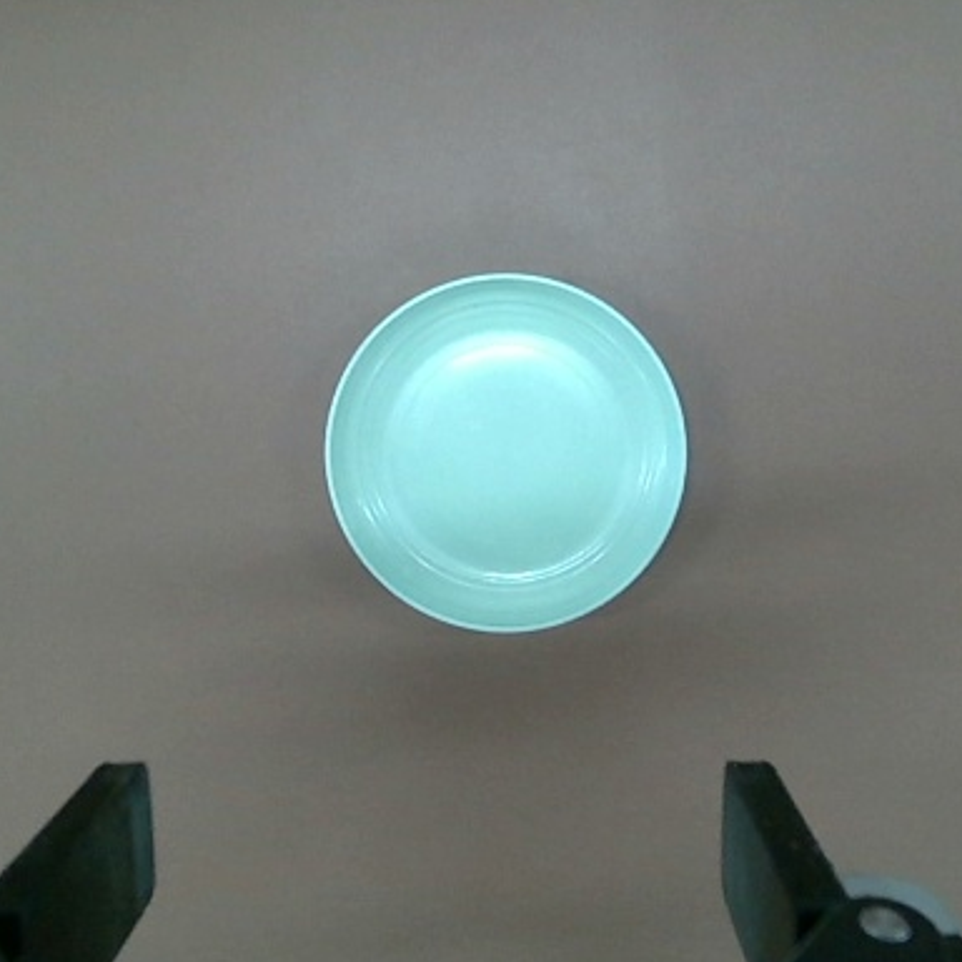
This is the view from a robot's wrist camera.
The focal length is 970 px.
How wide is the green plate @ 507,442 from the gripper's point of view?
19.6 centimetres.
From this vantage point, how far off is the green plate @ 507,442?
54.5 centimetres.
